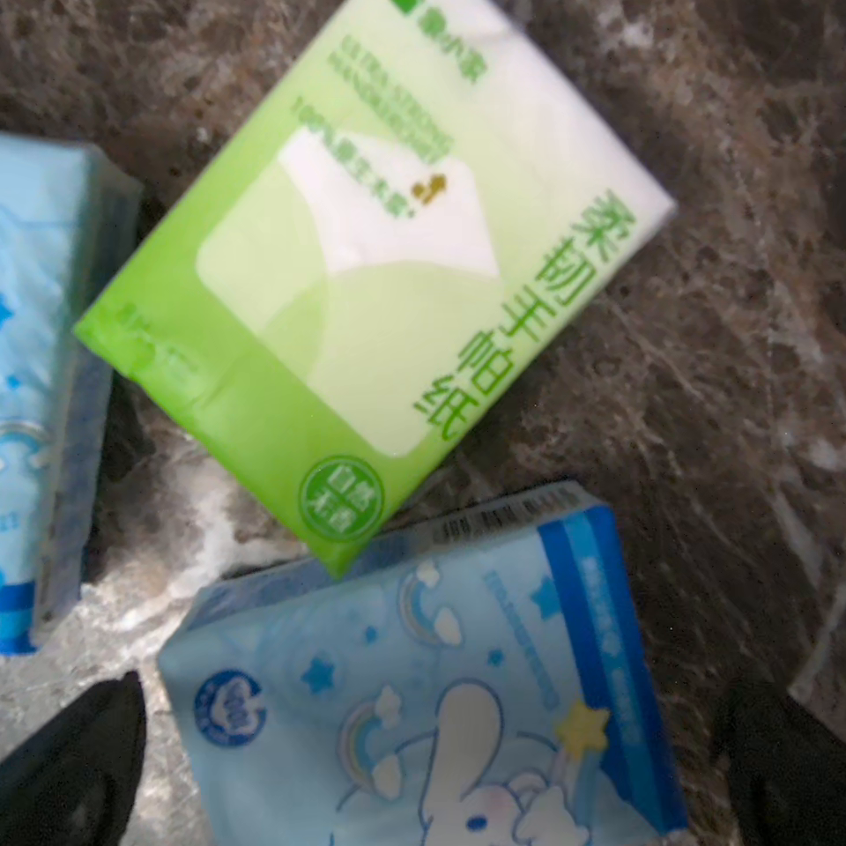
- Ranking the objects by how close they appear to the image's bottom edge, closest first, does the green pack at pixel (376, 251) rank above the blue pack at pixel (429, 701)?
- no
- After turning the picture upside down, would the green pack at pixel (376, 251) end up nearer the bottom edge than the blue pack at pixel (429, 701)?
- yes
